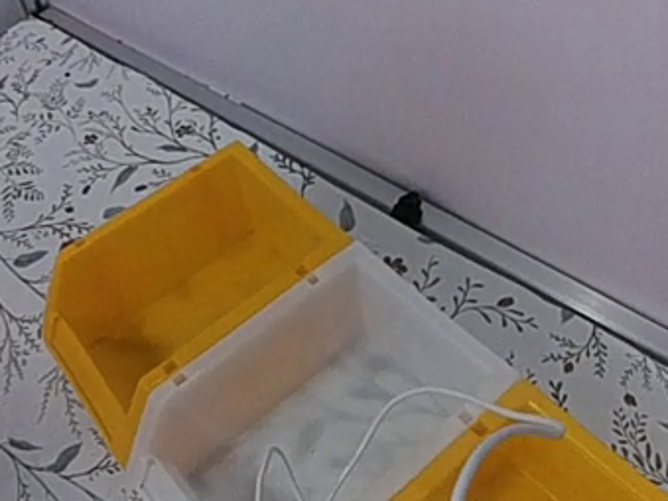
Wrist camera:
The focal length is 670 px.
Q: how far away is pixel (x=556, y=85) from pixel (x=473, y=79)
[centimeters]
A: 5.7 cm
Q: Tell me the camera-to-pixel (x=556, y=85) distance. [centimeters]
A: 35.0 cm
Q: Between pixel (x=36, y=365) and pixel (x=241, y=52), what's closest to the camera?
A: pixel (x=36, y=365)
